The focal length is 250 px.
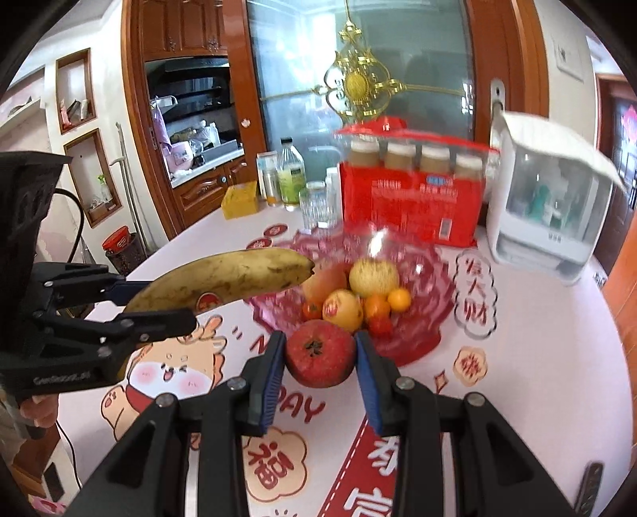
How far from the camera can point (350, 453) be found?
20.2 cm

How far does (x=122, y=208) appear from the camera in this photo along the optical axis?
3.649 feet

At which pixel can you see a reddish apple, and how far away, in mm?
(325, 280), 332 mm

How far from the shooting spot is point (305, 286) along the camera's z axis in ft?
1.110

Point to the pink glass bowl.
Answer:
[434, 286]

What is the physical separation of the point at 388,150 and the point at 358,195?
0.107 m

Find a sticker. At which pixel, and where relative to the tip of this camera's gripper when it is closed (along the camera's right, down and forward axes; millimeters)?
(330, 310), offset (12, 8, 168)

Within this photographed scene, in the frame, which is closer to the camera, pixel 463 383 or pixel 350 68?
pixel 463 383

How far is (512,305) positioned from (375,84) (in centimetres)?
57.1

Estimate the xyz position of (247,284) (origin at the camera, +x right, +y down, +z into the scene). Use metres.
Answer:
(-0.045, 0.007, 0.148)

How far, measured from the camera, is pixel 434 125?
0.464 metres

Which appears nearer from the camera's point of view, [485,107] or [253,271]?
[253,271]

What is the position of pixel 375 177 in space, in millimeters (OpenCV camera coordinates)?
(103, -177, 418)

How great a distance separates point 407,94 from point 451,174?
0.860ft

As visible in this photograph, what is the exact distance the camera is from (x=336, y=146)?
0.609m

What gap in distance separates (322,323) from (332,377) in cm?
2.6

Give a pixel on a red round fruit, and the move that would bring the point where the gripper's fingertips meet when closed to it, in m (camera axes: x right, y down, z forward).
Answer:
(320, 354), offset (-0.001, -0.001, -0.025)

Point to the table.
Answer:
(549, 342)

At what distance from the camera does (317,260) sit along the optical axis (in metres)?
0.415

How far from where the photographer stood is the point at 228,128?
1952 millimetres

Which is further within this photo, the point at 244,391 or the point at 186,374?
the point at 186,374

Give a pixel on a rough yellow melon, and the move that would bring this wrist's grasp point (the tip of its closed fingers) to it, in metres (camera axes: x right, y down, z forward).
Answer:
[374,276], offset (0.073, -0.033, 0.196)

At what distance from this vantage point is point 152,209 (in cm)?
122.3
